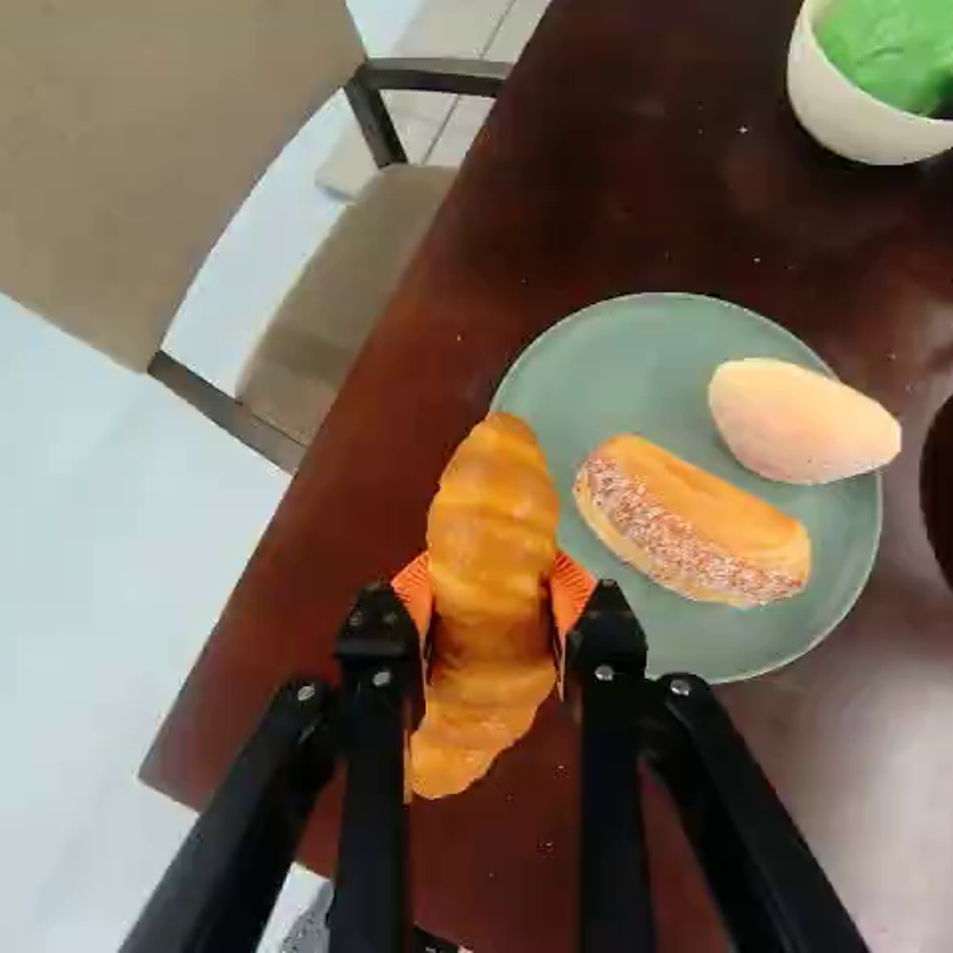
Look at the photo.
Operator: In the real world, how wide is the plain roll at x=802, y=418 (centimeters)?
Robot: Around 6.6 centimeters across.
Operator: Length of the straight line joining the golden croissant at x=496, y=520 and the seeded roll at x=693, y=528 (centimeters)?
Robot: It comes to 14.2 centimeters.
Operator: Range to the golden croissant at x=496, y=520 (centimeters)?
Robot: 15.9 centimeters from the camera.
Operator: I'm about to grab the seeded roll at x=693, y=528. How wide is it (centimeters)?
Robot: roughly 6.9 centimeters
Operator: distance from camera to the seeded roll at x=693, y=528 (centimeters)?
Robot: Estimated at 25.3 centimeters.
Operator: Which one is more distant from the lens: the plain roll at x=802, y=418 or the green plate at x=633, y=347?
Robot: Farther: the green plate
